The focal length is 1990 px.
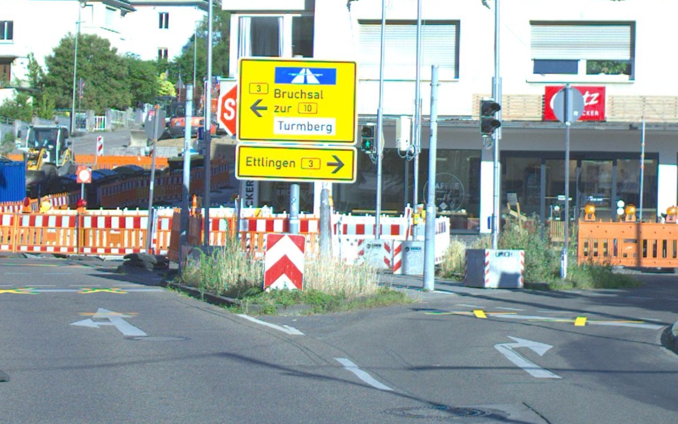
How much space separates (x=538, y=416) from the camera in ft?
46.6

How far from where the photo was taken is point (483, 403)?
15022mm

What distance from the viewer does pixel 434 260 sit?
36364mm

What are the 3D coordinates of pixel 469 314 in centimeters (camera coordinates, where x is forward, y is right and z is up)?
(2590, 170, -132)

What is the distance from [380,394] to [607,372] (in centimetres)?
329

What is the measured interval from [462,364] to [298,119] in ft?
33.5

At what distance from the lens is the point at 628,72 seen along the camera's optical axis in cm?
4786

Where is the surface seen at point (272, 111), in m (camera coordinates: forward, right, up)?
(28.24, -0.94, 1.41)

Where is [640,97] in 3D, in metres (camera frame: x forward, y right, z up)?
(46.15, 6.97, 2.63)

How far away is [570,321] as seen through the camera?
80.8 feet

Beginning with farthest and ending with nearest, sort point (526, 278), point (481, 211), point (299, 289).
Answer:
point (481, 211) → point (526, 278) → point (299, 289)

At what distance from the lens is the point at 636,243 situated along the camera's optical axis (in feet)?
136

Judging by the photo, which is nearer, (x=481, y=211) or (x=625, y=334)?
(x=625, y=334)

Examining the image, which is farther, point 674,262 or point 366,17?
point 366,17

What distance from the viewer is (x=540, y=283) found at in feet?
105

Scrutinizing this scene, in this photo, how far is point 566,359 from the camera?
19.3 m

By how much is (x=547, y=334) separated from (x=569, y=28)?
26.4 metres

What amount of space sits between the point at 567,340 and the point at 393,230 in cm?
2279

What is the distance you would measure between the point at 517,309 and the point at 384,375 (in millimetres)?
9561

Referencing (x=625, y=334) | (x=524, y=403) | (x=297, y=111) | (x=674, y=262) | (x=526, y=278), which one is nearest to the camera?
(x=524, y=403)

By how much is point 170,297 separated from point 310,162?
2.76 meters

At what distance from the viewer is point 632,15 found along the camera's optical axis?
156 feet

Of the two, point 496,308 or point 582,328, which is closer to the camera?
point 582,328
